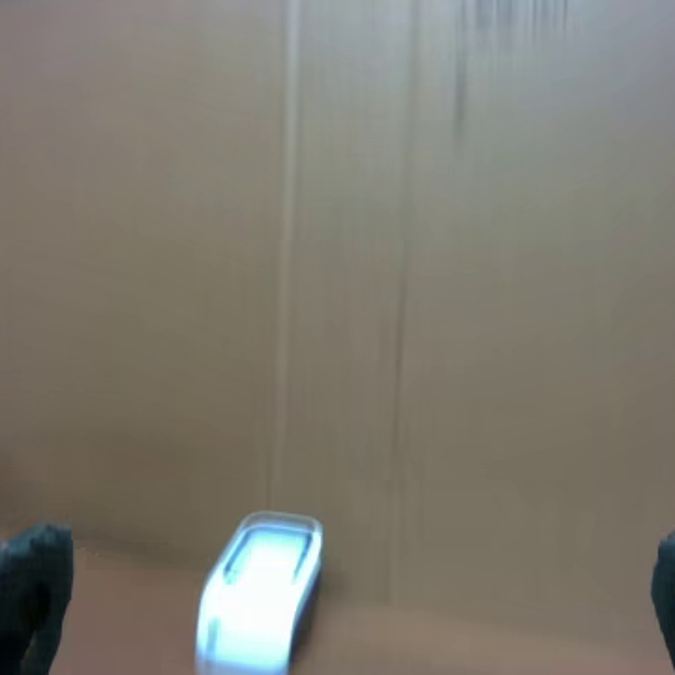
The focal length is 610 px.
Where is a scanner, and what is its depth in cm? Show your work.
Pixel: (265, 591)
Opposite edges: (206, 581), (307, 611)
Span in the image = sqrt((307 - 206)^2 + (611 - 581)^2) = 105 px
Physical span ≈ 9.7 cm
Distance from the camera = focal length * physical span / span in the image = 610 * 9.7 / 105 = 56.4 cm
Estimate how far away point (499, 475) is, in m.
0.63
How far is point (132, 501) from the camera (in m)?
0.78
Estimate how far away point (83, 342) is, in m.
0.80
